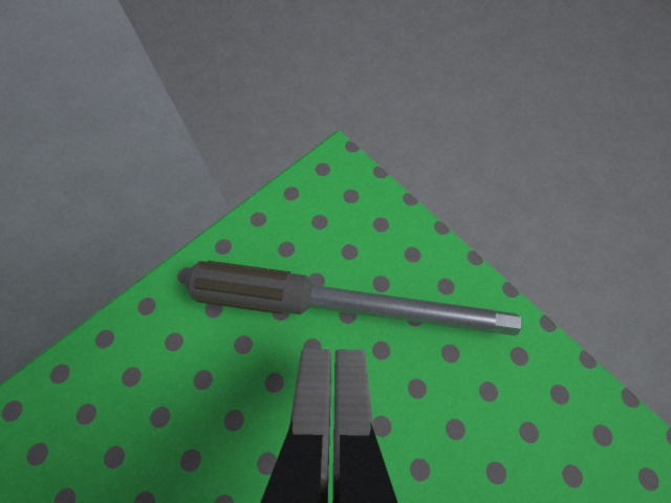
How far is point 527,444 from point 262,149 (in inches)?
44.37

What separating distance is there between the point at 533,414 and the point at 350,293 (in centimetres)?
8.1

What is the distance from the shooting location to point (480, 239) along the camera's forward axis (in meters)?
1.066

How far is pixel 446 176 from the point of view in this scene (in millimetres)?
1136

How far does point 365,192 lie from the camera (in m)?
0.174

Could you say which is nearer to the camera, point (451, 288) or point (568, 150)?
point (451, 288)

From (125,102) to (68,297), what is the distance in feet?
1.247

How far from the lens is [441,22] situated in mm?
1359

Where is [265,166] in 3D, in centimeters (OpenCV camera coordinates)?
(-20.8, -25.5, 113.8)

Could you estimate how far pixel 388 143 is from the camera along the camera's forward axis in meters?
1.174

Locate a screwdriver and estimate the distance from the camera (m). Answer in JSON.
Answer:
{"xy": [305, 294], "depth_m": 0.141}

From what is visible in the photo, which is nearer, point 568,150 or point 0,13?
point 0,13

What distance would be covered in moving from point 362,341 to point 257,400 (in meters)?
0.045

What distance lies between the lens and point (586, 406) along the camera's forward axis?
14.3 centimetres

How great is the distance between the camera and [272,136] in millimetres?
1175

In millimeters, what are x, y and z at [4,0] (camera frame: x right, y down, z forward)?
(-283, -215, 327)

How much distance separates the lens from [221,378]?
144 mm

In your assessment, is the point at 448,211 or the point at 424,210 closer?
the point at 424,210
